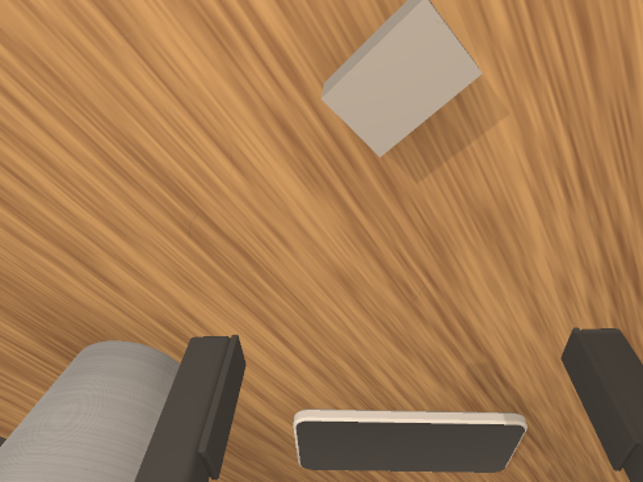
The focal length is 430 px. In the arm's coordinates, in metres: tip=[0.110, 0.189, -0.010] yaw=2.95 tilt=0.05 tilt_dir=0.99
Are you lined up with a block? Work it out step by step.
Block: pixel (400, 75)
Spot straight below the gripper: (387, 160)
Gap right in the image ≈ 0.003 m
Gap up in the image ≈ 0.037 m
Image right, in the arm's axes = (cos(yaw), sin(yaw)) = (cos(2.95), sin(2.95)) = (-0.982, 0.190)
Image up, in the arm's axes = (-sin(yaw), cos(yaw)) = (-0.190, -0.982)
Move = gap right × image right + gap up × image up = 0.003 × (-0.982, 0.190) + 0.037 × (-0.190, -0.982) = (-0.010, -0.036) m
New position = tip + move = (0.110, 0.189) + (-0.010, -0.036) = (0.100, 0.153) m
Distance to move = √((-0.010)² + (-0.036)²) = 0.037 m
Lined up (within 0.02 m)? 0.037 ≥ 0.02, so no
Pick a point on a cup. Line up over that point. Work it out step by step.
Cup: pixel (64, 461)
Spot straight below the gripper: (387, 160)
Gap right in the image ≈ -0.136 m
Gap up in the image ≈ -0.103 m
Image right, in the arm's axes = (cos(yaw), sin(yaw)) = (cos(2.95), sin(2.95)) = (-0.982, 0.190)
Image up, in the arm's axes = (-sin(yaw), cos(yaw)) = (-0.190, -0.982)
Move = gap right × image right + gap up × image up = -0.136 × (-0.982, 0.190) + (-0.103) × (-0.190, -0.982) = (0.153, 0.075) m
New position = tip + move = (0.110, 0.189) + (0.153, 0.075) = (0.263, 0.264) m
Distance to move = √(0.153² + 0.075²) = 0.170 m
Lined up already (within 0.02 m)? 0.170 ≥ 0.02, so no
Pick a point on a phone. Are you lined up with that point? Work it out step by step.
Phone: pixel (407, 440)
Spot straight below the gripper: (387, 160)
Gap right in the image ≈ 0.018 m
Gap up in the image ≈ -0.208 m
Image right, in the arm's axes = (cos(yaw), sin(yaw)) = (cos(2.95), sin(2.95)) = (-0.982, 0.190)
Image up, in the arm's axes = (-sin(yaw), cos(yaw)) = (-0.190, -0.982)
Move = gap right × image right + gap up × image up = 0.018 × (-0.982, 0.190) + (-0.208) × (-0.190, -0.982) = (0.022, 0.208) m
New position = tip + move = (0.110, 0.189) + (0.022, 0.208) = (0.132, 0.397) m
Distance to move = √(0.022² + 0.208²) = 0.209 m
Lined up (within 0.02 m)? 0.209 ≥ 0.02, so no
